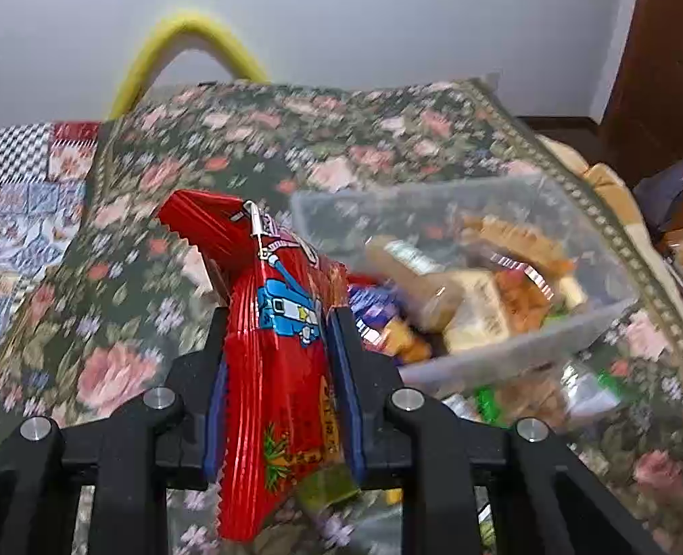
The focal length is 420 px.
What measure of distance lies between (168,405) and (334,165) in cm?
41.5

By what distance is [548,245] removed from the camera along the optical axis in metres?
0.33

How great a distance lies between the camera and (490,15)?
4.590 ft

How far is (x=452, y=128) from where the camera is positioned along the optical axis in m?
0.59

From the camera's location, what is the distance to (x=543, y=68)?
66.43 inches

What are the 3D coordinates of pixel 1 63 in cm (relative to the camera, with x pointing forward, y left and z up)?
(91.8, 115.5, 69.7)

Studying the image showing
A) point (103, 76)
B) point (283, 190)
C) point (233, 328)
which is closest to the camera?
point (233, 328)

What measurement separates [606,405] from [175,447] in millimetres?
262

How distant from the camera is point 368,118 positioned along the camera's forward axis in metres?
0.63

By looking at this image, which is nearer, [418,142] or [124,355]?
[124,355]

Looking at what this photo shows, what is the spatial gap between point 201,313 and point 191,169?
0.668 feet

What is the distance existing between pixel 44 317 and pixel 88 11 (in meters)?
1.19

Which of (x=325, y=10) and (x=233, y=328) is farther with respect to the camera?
(x=325, y=10)

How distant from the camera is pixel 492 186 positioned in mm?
359

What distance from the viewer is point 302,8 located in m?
1.19

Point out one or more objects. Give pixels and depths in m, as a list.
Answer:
- red snack packet [278,318]: 0.100 m

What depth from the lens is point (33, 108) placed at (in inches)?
43.10

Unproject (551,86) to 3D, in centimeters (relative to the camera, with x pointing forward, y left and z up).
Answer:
(178.5, -112.0, 92.3)
